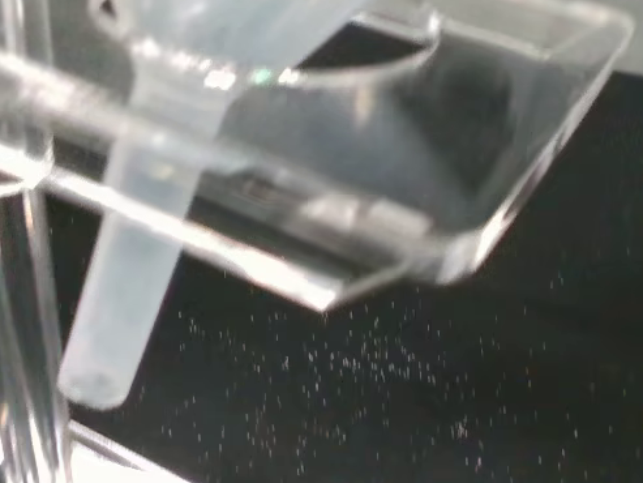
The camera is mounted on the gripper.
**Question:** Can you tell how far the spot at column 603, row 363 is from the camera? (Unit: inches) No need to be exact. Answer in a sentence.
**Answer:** The z-distance from the camera to the spot at column 603, row 363 is 14 in.

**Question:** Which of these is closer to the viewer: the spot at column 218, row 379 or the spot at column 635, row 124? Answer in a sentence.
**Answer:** Comparing the spot at column 218, row 379 and the spot at column 635, row 124, the smaller distance from the camera belongs to the spot at column 218, row 379.

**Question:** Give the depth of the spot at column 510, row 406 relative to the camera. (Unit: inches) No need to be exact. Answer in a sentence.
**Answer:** Relative to the camera, the spot at column 510, row 406 sits at a depth of 13 in.

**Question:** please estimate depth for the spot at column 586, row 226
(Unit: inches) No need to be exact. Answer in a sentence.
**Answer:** The spot at column 586, row 226 sits 18 in from the camera.

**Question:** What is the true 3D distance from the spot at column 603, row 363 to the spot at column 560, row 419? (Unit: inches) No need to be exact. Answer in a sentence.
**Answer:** The Euclidean distance from the spot at column 603, row 363 to the spot at column 560, row 419 measures 2 in.

